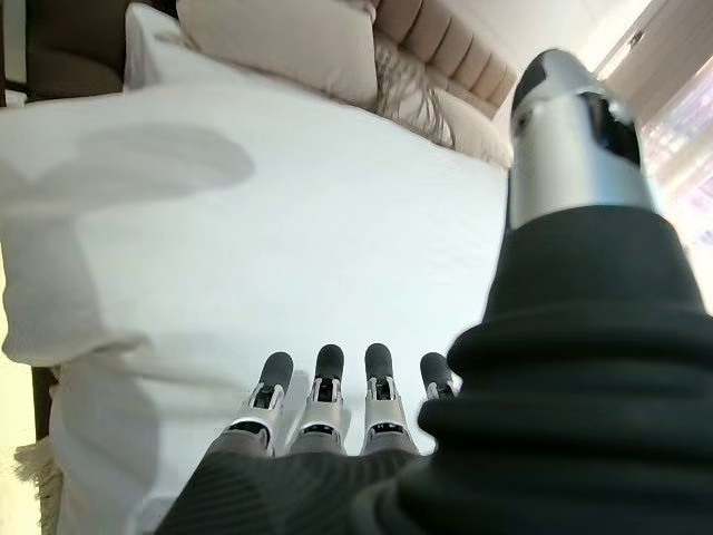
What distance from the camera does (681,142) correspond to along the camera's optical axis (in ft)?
6.215

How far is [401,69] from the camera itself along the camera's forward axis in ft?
3.682

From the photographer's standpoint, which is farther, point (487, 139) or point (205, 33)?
point (487, 139)

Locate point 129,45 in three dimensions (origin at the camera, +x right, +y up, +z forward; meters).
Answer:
(-0.514, 0.520, 0.773)

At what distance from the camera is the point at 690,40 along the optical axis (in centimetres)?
172.1

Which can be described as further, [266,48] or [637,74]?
[637,74]

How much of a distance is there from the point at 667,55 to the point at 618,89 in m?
0.246

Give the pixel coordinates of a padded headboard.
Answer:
(446,55)

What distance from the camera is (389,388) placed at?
0.371 ft

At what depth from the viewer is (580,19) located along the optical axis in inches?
73.40

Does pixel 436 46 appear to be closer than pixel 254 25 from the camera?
No

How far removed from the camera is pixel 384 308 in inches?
10.72

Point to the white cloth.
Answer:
[222,255]

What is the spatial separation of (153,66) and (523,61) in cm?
194.7

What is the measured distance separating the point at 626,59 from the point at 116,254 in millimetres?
2614

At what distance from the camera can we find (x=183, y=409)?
0.216m

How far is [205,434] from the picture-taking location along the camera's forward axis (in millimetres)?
213

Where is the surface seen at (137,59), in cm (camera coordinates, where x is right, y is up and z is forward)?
(-45.8, 45.1, 71.6)

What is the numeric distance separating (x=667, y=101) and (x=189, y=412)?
2.666 metres
